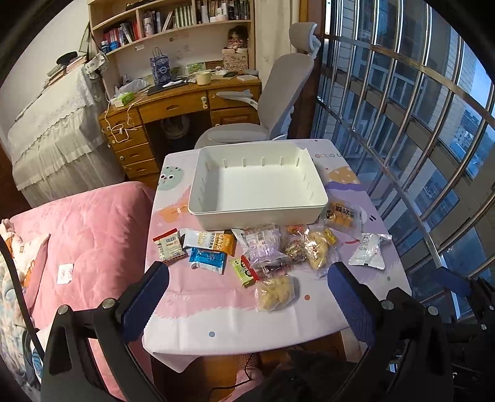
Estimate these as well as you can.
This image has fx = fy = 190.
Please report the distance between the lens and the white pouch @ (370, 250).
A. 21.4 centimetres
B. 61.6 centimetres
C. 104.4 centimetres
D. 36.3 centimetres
D
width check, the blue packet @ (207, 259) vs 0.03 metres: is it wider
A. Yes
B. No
A
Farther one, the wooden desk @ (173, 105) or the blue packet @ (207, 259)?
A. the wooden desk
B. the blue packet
A
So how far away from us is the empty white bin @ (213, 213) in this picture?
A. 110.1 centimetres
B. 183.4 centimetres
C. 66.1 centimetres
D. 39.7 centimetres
D
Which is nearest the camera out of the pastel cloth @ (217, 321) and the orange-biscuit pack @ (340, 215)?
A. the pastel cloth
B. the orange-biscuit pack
A
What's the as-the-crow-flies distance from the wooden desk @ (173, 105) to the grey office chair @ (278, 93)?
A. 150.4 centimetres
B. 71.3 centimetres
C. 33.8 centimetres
B
